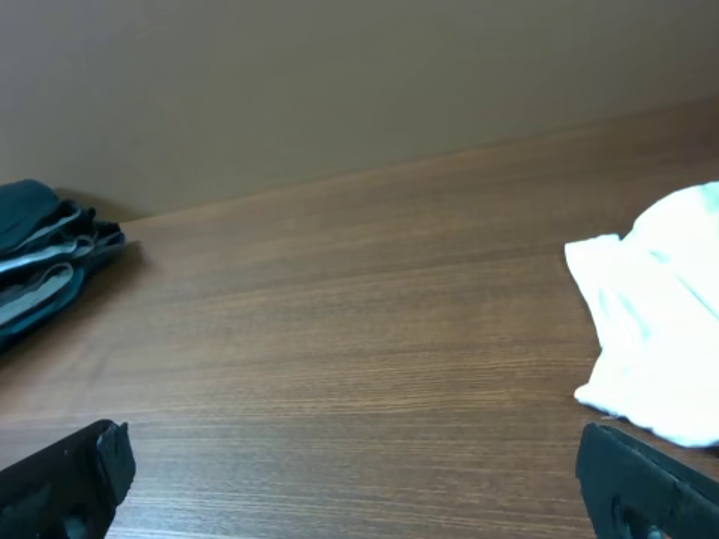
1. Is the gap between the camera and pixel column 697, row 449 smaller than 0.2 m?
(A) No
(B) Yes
A
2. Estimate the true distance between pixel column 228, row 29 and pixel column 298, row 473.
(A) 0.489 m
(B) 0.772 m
A
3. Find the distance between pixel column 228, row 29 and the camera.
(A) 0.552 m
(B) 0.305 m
A
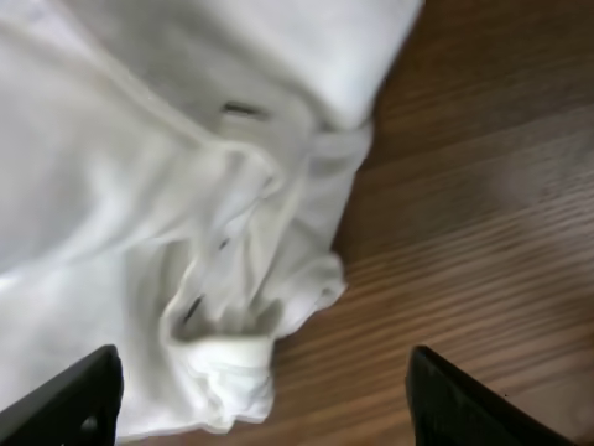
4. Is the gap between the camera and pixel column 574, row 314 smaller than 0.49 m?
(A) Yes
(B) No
A
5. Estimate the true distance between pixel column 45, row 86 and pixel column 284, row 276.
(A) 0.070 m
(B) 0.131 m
B
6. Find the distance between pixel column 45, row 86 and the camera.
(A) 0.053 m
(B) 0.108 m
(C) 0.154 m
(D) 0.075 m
C
